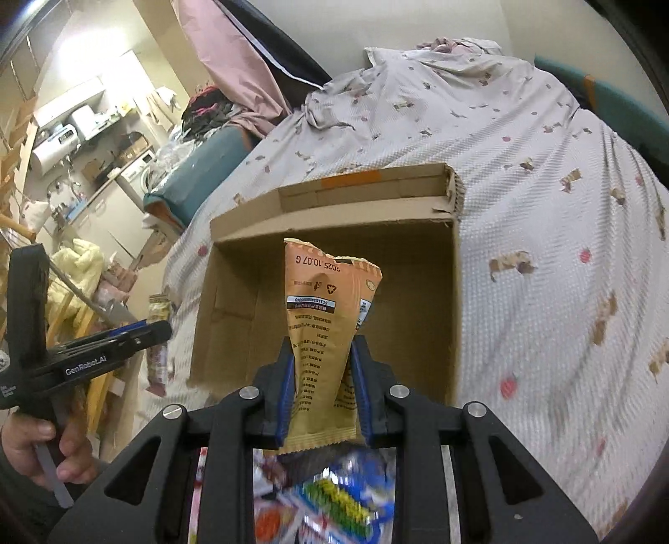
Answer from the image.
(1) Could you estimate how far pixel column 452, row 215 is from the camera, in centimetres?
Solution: Roughly 19.3 cm from the viewpoint.
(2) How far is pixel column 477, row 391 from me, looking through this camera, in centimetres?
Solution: The camera is 21.6 cm from pixel column 477, row 391.
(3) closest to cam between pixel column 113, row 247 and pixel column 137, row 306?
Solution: Pixel column 137, row 306 sits closer.
